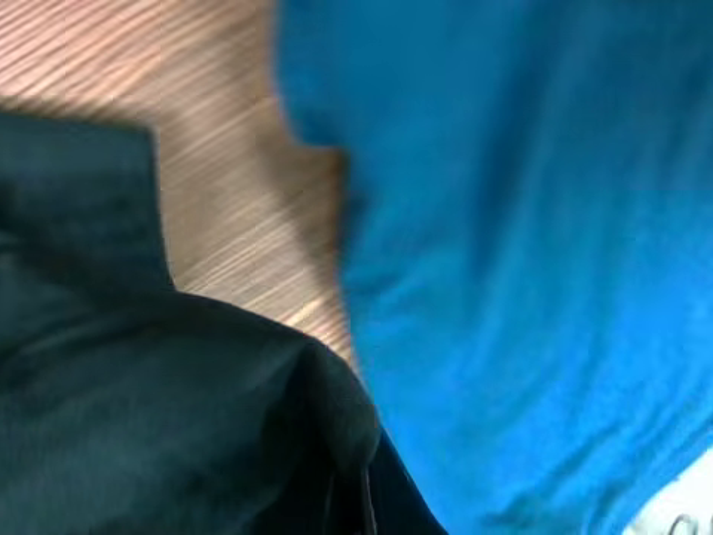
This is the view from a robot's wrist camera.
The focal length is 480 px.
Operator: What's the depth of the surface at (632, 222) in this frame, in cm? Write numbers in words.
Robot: Twenty-nine centimetres
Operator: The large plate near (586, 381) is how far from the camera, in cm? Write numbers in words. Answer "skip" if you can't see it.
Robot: skip
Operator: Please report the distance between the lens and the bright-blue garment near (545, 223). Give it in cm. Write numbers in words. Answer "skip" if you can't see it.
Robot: Twenty-seven centimetres
